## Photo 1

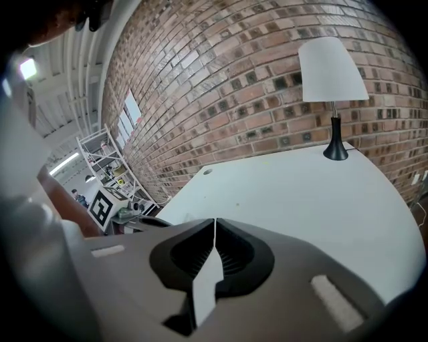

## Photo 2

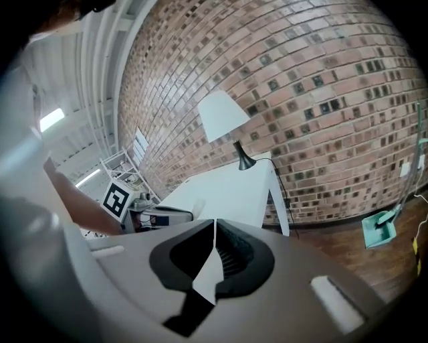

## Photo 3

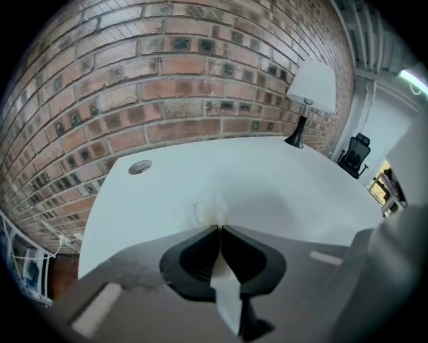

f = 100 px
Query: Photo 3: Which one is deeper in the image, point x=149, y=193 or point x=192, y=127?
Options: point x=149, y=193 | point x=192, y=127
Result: point x=192, y=127
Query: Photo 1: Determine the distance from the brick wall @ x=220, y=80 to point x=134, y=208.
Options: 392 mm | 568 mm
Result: 568 mm
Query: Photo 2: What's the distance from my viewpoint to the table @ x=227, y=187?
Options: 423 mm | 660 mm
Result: 423 mm
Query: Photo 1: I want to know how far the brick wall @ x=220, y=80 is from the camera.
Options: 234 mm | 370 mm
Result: 370 mm
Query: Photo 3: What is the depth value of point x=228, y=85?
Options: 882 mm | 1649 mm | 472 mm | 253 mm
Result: 253 mm
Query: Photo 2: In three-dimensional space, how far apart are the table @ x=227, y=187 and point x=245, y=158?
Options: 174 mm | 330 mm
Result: 174 mm
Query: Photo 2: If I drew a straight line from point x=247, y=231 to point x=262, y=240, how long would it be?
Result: 17 mm
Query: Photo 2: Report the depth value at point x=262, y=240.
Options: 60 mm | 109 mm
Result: 60 mm
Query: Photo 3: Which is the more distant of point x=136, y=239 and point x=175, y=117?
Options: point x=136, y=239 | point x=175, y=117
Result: point x=175, y=117
